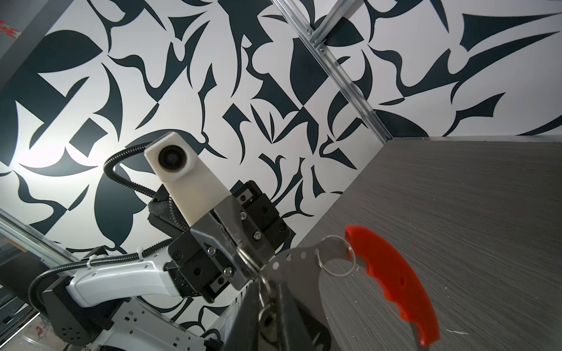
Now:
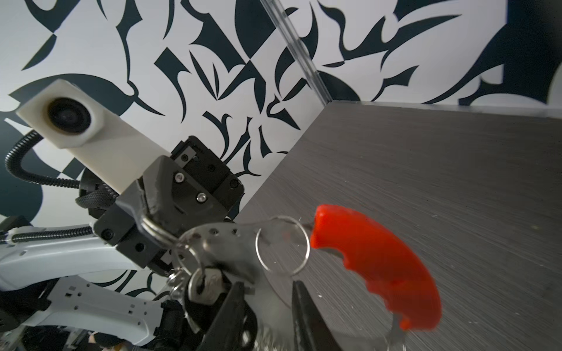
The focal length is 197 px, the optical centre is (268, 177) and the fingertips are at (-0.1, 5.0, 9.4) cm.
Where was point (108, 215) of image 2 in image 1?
[181, 239]
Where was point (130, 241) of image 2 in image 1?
[191, 265]
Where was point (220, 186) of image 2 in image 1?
[270, 227]
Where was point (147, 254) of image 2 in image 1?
[201, 280]
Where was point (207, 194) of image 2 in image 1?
[261, 234]
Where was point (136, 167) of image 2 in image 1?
[209, 201]
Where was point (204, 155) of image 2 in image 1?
[259, 198]
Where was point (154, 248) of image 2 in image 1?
[209, 274]
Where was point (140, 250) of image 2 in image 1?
[197, 274]
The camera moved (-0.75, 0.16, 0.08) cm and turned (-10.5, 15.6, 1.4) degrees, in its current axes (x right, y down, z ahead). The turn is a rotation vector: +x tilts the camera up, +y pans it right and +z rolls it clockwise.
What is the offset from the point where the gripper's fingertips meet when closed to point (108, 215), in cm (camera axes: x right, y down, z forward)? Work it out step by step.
Match in image 1: (181, 239)
Lens distortion: small
Without the rotation = (181, 239) rotated by (10.5, -15.6, -1.4) degrees = (114, 211)
Shift in x = 114 - 108 = 6 px, too small to triangulate
Estimated depth ≈ 14.2 cm
Right of the camera ≈ -11.5 cm
Down from the camera ≈ 2.5 cm
Offset = (right, down, depth) - fingertips = (-11.5, 2.5, 14.2) - (-0.1, 5.0, 9.4) = (-11.4, -2.5, 4.8) cm
If I closed now, would that point be between the fingertips? no
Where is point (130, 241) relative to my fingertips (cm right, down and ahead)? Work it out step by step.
Match in image 1: (191, 265)
Lens distortion: small
Without the rotation = (191, 265) rotated by (10.5, -15.6, -1.4) degrees = (130, 237)
Shift in y = 237 - 241 = -4 px, too small to triangulate
Estimated depth ≈ 15.1 cm
Right of the camera ≈ -10.6 cm
Down from the camera ≈ 4.6 cm
Offset = (right, down, depth) - fingertips = (-10.6, 4.6, 15.1) - (-0.1, 5.0, 9.4) = (-10.5, -0.4, 5.7) cm
If I closed now, would that point be between the fingertips? no
